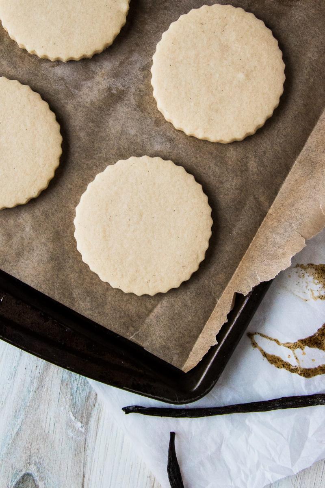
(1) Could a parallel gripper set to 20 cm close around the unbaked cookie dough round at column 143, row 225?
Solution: yes
